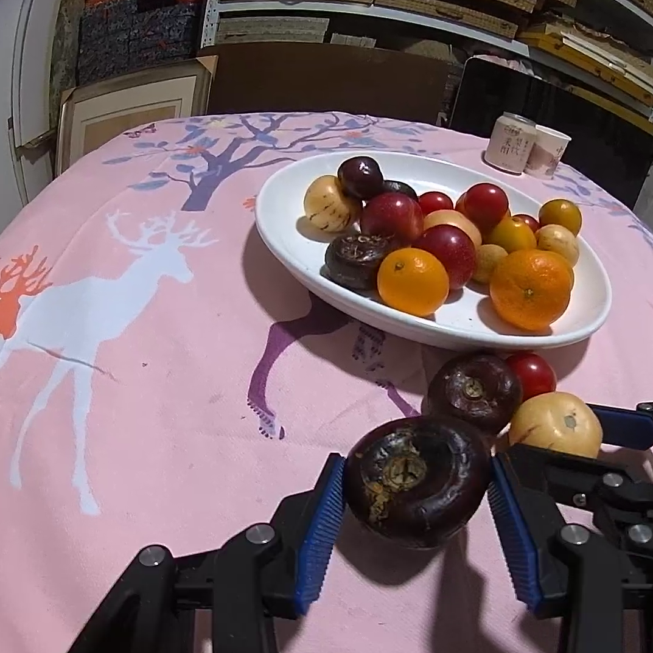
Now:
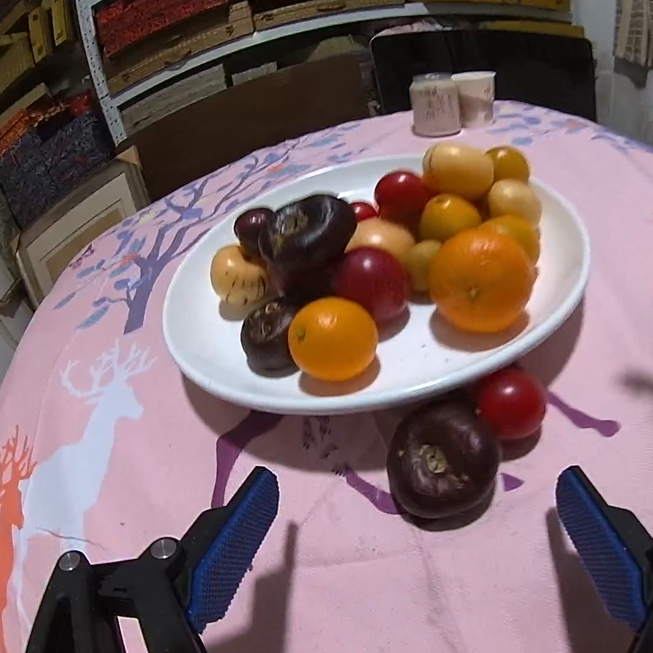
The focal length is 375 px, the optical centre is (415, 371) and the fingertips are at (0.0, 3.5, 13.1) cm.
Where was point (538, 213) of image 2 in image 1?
[574, 261]
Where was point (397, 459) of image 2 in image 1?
[443, 381]
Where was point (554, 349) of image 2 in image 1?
[560, 361]
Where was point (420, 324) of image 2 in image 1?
[470, 304]
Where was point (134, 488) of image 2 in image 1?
[168, 338]
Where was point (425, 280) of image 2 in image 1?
[488, 272]
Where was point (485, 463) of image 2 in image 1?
[512, 398]
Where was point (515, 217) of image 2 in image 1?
[561, 256]
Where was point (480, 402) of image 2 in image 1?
[514, 365]
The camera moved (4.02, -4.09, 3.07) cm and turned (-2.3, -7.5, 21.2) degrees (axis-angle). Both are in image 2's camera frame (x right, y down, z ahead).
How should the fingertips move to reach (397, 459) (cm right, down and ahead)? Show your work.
Match in image 1: (443, 381)
Lens distortion: small
With the camera's turn undone = (443, 381) rotated by (2.3, 7.5, -21.2) degrees = (491, 346)
Disparity in y = 346 - 459 = -113 px
Pixels from centre = 346 - 371 = -25 px
Depth = (focal length * move down - pixels from centre * move ahead) / disparity = (375 * (-4.09) - (-25) * 3.07) / (-113) = (-1533.75 - (-76.75)) / (-113) = -1457 / (-113) = 12.9 cm
Right of the camera = (x - centre x) * depth / focal length = (397 - 415) * 12.9 / 375 = -0.6 cm
Down from the camera = (y - centre y) * depth / focal length = (459 - 371) * 12.9 / 375 = 3.0 cm
From the fingertips = (right, down, depth) - fingertips = (-0.6, 3.0, 12.9) - (0.0, 3.5, 13.1) = (-0.6, -0.5, -0.2) cm
Between the fingers? yes
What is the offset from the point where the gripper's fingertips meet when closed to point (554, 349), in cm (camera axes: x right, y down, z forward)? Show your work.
Match in image 1: (560, 361)
Lens distortion: small
With the camera's turn undone = (560, 361) rotated by (2.3, 7.5, -21.2) degrees = (602, 281)
Disparity in y = 281 - 349 = -68 px
Pixels from centre = 281 - 371 = -90 px
Depth = (focal length * move down - pixels from centre * move ahead) / disparity = (375 * (-4.09) - (-90) * 3.07) / (-68) = (-1533.75 - (-276.3)) / (-68) = -1257.45 / (-68) = 18.5 cm
Right of the camera ≈ 7.1 cm
Down from the camera ≈ -1.1 cm
From the fingertips = (right, down, depth) - fingertips = (7.1, -1.1, 18.5) - (0.0, 3.5, 13.1) = (7.1, -4.6, 5.4) cm
Between the fingers? no
